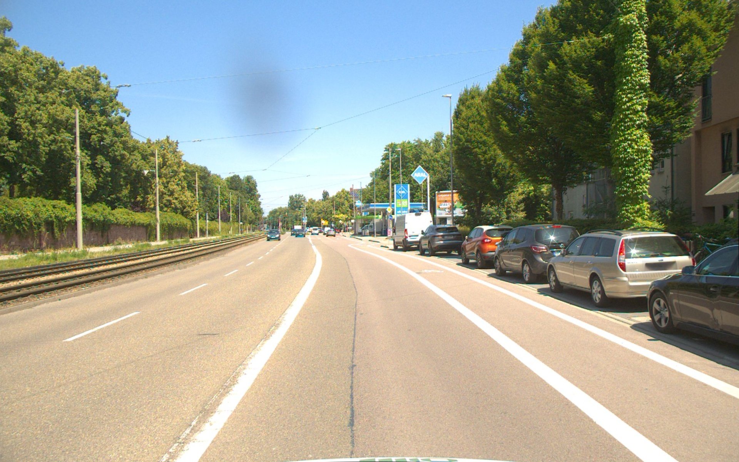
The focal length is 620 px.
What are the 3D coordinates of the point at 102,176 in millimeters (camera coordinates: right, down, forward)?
(-27039, -4844, 61613)

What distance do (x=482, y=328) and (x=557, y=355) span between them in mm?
2052

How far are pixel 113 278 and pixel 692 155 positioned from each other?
23.4 metres

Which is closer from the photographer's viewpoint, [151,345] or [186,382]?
[186,382]

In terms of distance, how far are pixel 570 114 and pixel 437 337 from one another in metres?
14.7

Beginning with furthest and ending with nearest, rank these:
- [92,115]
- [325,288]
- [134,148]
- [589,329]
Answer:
[134,148]
[92,115]
[325,288]
[589,329]

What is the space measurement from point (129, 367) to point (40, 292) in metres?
11.2

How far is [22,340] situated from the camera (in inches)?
349

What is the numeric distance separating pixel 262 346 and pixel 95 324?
3.95m

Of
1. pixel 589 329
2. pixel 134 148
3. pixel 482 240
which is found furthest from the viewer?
pixel 134 148

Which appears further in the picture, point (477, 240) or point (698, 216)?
point (698, 216)

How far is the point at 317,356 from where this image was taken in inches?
292

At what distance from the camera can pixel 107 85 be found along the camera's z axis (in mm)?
63159

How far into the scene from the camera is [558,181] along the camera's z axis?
94.4ft

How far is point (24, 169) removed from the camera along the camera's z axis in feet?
163

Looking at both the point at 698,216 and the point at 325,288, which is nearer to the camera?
the point at 325,288

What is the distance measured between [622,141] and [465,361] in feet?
48.7

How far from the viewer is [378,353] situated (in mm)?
7645

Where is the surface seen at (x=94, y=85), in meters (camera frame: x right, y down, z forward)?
(-27.90, -13.35, 61.56)

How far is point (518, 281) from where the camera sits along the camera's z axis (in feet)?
61.4

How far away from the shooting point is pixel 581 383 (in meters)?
6.46

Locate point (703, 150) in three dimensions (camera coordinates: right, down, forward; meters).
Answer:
(13.71, -3.05, 25.97)

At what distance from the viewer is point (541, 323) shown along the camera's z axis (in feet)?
34.7
